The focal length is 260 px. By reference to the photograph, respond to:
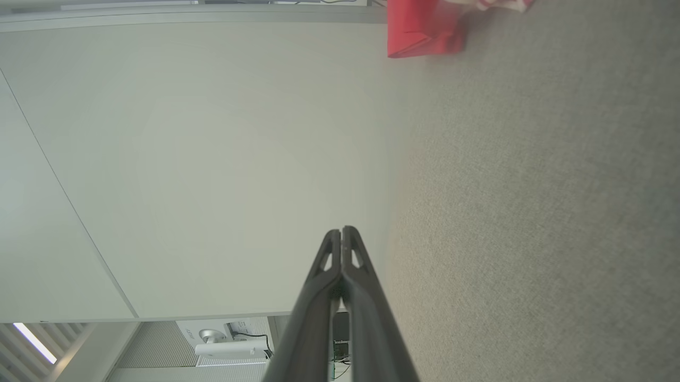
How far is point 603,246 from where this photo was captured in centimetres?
11.2

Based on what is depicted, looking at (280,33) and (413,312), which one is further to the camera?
(280,33)

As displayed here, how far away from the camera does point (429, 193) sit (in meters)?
0.281

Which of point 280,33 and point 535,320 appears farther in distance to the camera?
point 280,33

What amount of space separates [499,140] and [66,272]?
125.2 centimetres

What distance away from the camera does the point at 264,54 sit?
0.614m

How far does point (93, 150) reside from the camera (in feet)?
2.274

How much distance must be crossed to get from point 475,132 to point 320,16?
56.2cm

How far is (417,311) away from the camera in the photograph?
32.4 centimetres

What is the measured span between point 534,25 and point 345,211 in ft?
2.195

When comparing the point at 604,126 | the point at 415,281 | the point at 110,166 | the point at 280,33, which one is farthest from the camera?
the point at 110,166

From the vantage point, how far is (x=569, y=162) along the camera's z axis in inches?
4.95

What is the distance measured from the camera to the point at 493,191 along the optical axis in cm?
18.0

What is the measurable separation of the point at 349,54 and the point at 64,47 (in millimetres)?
678

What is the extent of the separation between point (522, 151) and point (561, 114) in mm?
29

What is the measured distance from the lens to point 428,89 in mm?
281

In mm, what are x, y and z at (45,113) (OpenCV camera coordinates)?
(-766, -259, 646)

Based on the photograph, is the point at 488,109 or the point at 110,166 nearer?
the point at 488,109

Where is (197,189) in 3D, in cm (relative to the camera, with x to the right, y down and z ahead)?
(-40.7, -6.8, 75.1)

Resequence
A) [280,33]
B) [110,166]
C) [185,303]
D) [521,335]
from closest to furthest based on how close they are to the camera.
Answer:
[521,335] < [280,33] < [110,166] < [185,303]

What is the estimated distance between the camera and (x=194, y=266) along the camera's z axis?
0.865 m

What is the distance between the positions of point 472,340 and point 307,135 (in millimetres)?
609

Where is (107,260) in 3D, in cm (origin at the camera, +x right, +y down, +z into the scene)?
(-76.1, 15.6, 84.0)
